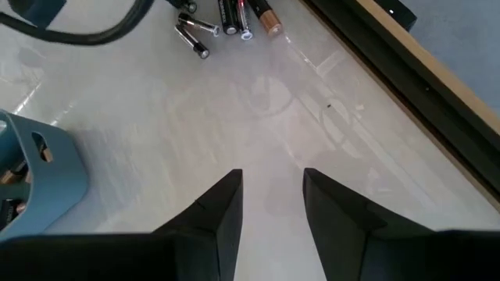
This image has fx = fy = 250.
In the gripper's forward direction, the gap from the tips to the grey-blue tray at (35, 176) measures 8.1 cm.
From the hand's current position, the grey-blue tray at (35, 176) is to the left.
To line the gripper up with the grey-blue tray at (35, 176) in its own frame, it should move 18.1 cm left and 4.2 cm down.
